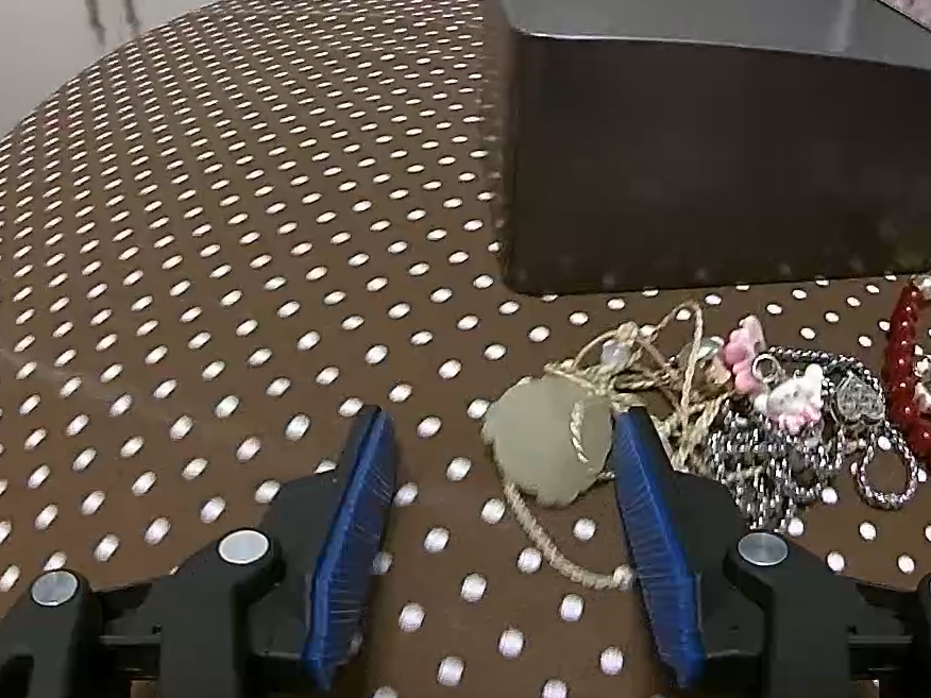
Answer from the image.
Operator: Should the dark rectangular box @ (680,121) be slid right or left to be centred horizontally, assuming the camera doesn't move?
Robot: Left.
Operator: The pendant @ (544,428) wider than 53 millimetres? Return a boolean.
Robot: False
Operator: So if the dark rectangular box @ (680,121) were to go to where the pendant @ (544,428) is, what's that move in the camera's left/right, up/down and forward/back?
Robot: Left: 31 millimetres, down: 64 millimetres, back: 13 millimetres.
